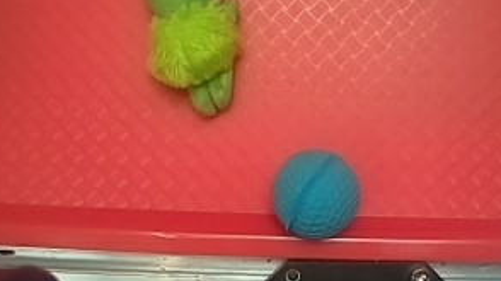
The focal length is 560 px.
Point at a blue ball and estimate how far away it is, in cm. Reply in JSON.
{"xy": [314, 189], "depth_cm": 24.8}
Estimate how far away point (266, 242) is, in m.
0.258
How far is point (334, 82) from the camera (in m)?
0.278
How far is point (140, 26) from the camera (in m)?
0.282
